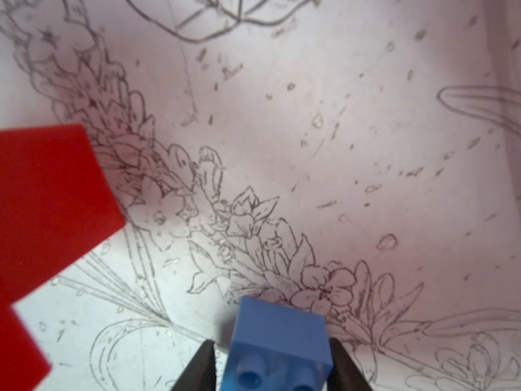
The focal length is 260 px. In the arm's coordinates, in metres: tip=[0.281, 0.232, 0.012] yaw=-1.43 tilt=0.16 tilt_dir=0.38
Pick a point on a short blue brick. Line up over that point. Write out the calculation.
Short blue brick: at (278, 369)
Going straight down, the gripper lands at: (272, 355)
Error right in the image ≈ 0.002 m
Error up in the image ≈ 0.014 m, ignoring height (the point only appears below the landing spot because of the viewpoint)
Image right, in the arm's axes = (cos(yaw), sin(yaw)) = (cos(-1.43), sin(-1.43)) = (0.140, -0.990)
Image up, in the arm's axes = (-sin(yaw), cos(yaw)) = (0.990, 0.140)
Move = error right · image right + error up · image up = 0.002 · (0.140, -0.990) + 0.014 · (0.990, 0.140) = (0.014, 0.000) m
Target = tip + move = (0.281, 0.232) + (0.014, 0.000) = (0.295, 0.232) m
Distance to move = √(0.014² + 0.000²) = 0.014 m
Lined up to begin with (within 0.02 m)? 0.014 < 0.02, so yes
